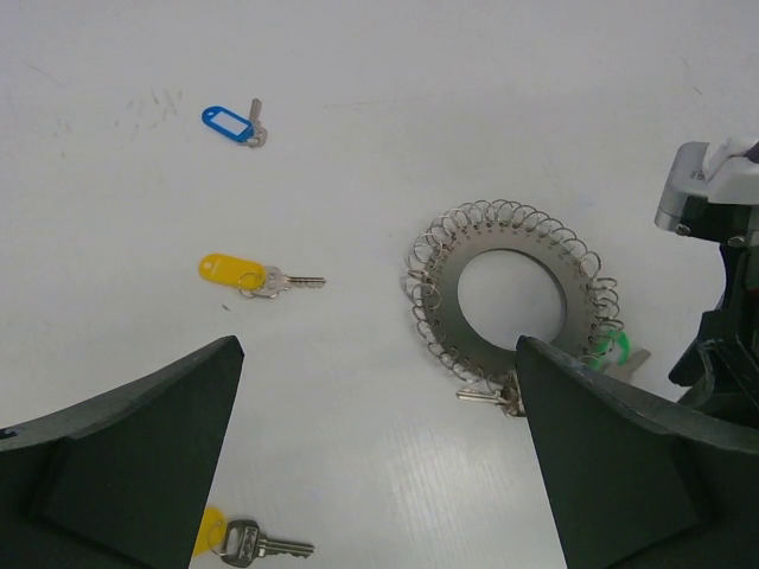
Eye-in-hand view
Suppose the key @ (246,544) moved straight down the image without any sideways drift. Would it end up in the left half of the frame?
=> yes
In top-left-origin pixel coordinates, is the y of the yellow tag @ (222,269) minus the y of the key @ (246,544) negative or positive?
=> negative
